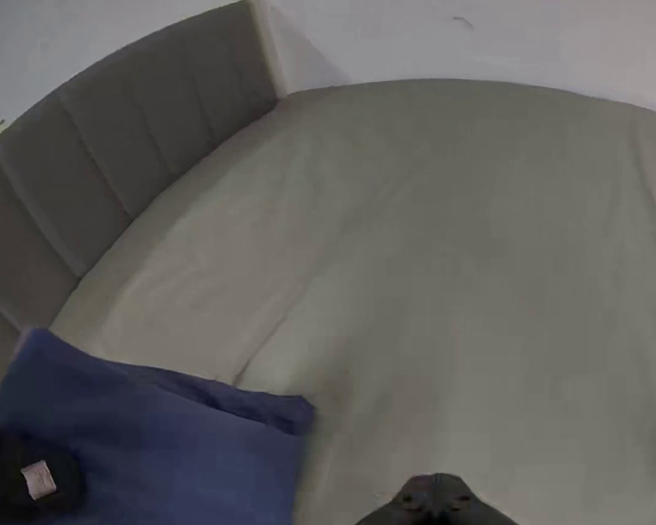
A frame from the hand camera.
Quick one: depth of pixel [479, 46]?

0.745 m.

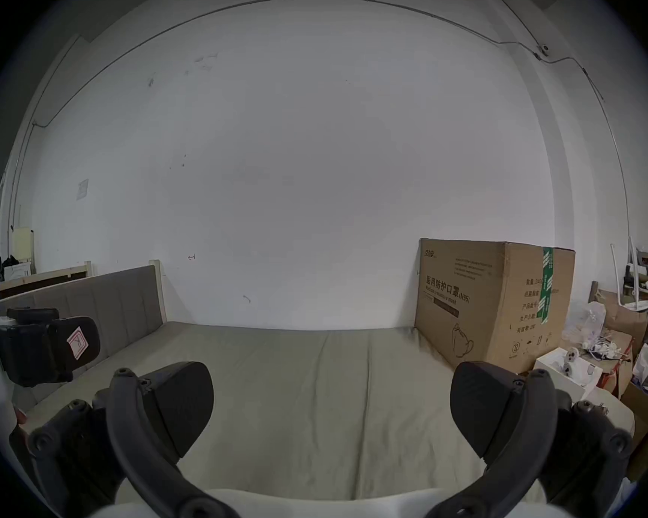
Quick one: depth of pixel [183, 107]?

0.954 m.

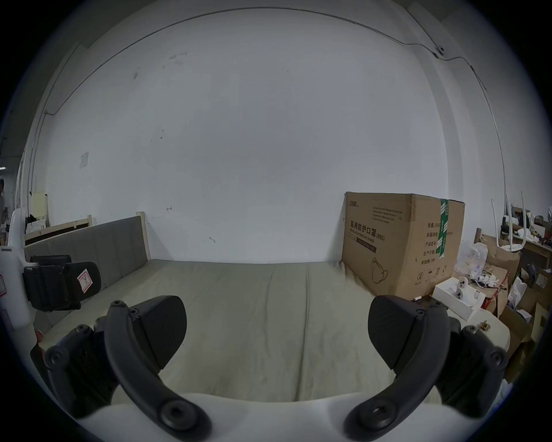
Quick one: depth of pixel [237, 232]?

1.066 m.

